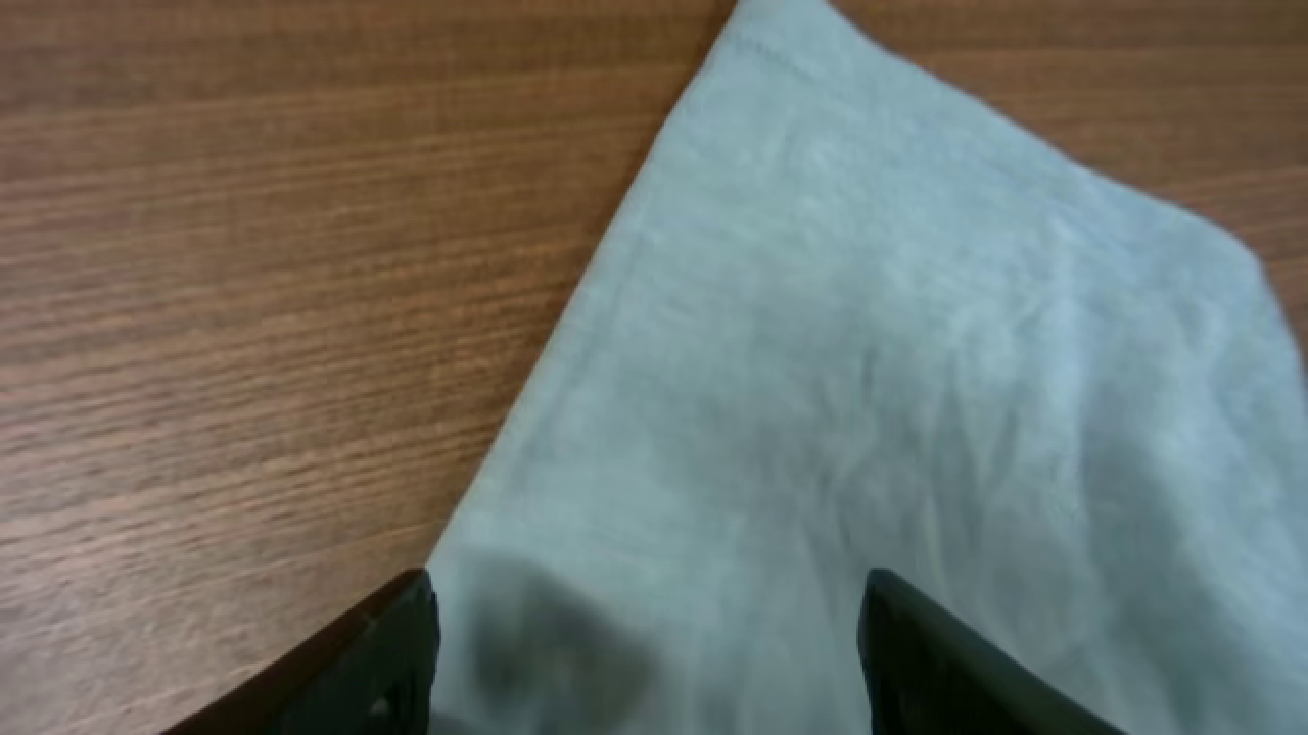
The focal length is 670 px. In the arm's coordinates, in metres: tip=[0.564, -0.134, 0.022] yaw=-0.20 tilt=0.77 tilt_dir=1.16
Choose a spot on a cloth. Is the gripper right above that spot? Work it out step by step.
Cloth: at (920, 360)
Spot straight below the gripper: (616, 594)
Error right in the picture ≈ 0.068 m
Error up in the picture ≈ 0.051 m
Picture right, in the arm's axes = (cos(yaw), sin(yaw)) = (cos(-0.20), sin(-0.20)) = (0.980, -0.199)
Picture up, in the arm's axes = (-sin(yaw), cos(yaw)) = (0.199, 0.980)
Move = error right × picture right + error up × picture up = 0.068 × (0.980, -0.199) + 0.051 × (0.199, 0.980) = (0.077, 0.036) m
Goal = tip + move = (0.564, -0.134) + (0.077, 0.036) = (0.641, -0.098) m
Length of the move = √(0.077² + 0.036²) = 0.085 m
Lined up (within 0.02 m)? 0.085 ≥ 0.02, so no
